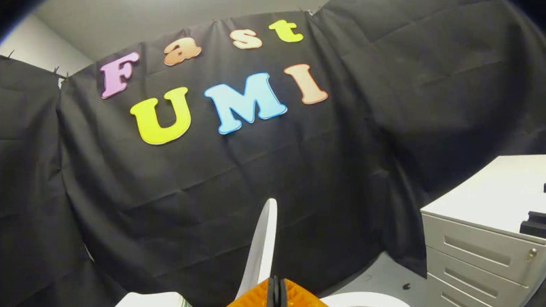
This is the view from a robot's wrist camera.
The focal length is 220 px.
> please estimate depth for the point at (x=340, y=26)
[A] 3606 mm
[B] 1717 mm
[C] 2488 mm
[D] 1184 mm
D
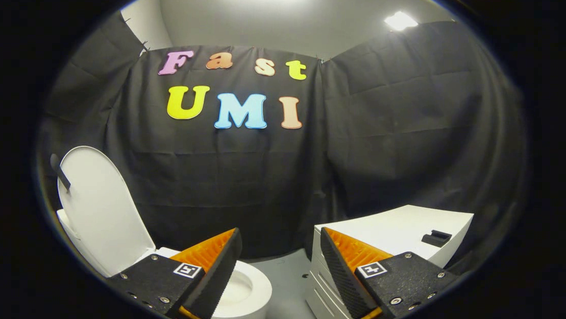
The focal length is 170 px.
> please estimate depth for the grey floor near (x=286, y=281)
[A] 783 mm
[B] 1574 mm
A
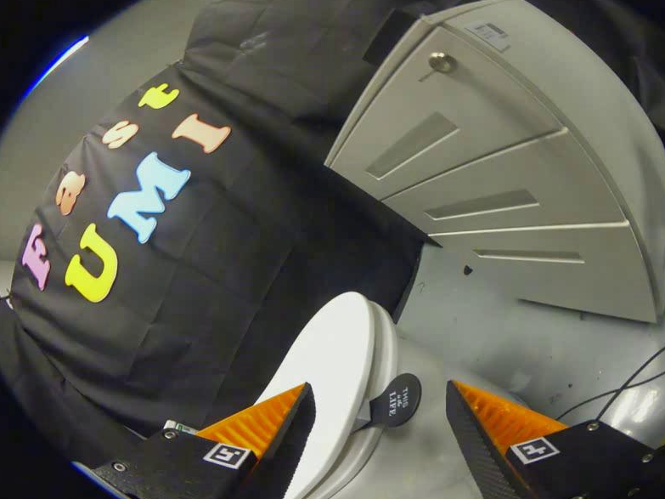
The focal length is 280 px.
> please estimate depth for the point at (x=209, y=166)
[A] 1070 mm
[B] 2068 mm
A
